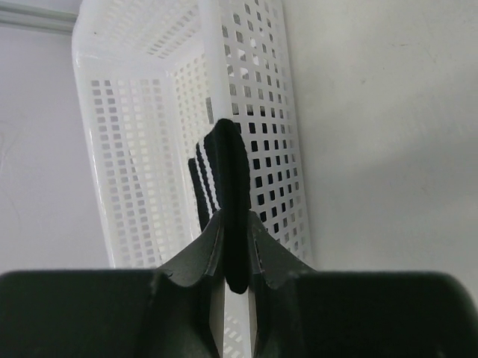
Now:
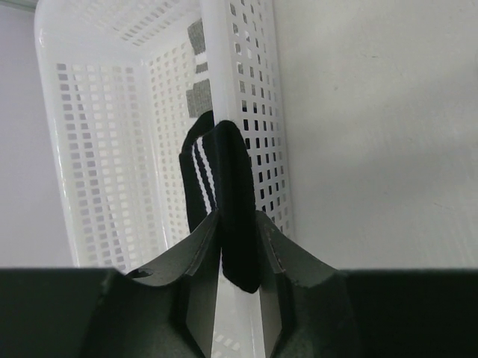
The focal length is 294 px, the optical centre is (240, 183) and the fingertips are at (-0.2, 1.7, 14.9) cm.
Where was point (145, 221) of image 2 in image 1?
[174, 223]
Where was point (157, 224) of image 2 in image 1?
[185, 227]
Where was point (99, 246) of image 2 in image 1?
[132, 247]
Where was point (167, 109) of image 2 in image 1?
[191, 116]
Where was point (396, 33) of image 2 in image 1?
[428, 17]
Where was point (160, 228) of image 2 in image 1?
[188, 230]
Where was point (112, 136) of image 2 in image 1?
[141, 145]
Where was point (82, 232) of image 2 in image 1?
[116, 234]
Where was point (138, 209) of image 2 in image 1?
[167, 212]
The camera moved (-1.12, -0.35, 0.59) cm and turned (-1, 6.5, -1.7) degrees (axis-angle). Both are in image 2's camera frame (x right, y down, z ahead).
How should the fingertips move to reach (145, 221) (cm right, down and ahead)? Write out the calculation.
In image 1: (174, 223)
Lens distortion: small
With the camera's turn undone = (174, 223) rotated by (1, -6.5, 1.7) degrees = (137, 216)
Parallax in x = 137 - 145 = -8 px, too small to triangulate
Estimated depth ~ 33.4 cm
Right of the camera = (x - centre x) * depth / focal length = (145 - 240) * 33.4 / 294 = -10.8 cm
Down from the camera = (y - centre y) * depth / focal length = (221 - 183) * 33.4 / 294 = 4.3 cm
Offset = (right, down, depth) - fingertips = (-10.8, 4.3, 33.4) - (-0.2, 1.7, 14.9) = (-10.6, 2.6, 18.5) cm
Would the fingertips close on that exact spot? no
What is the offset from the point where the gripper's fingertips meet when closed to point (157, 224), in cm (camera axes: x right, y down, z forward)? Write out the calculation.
In image 1: (185, 227)
Lens distortion: small
With the camera's turn undone = (185, 227) rotated by (1, -6.5, 1.7) degrees = (149, 221)
Parallax in x = 149 - 157 = -8 px, too small to triangulate
Estimated depth ~ 34.4 cm
Right of the camera = (x - centre x) * depth / focal length = (157 - 240) * 34.4 / 294 = -9.7 cm
Down from the camera = (y - centre y) * depth / focal length = (224 - 183) * 34.4 / 294 = 4.8 cm
Offset = (right, down, depth) - fingertips = (-9.7, 4.8, 34.4) - (-0.2, 1.7, 14.9) = (-9.5, 3.1, 19.5) cm
Would the fingertips close on that exact spot? no
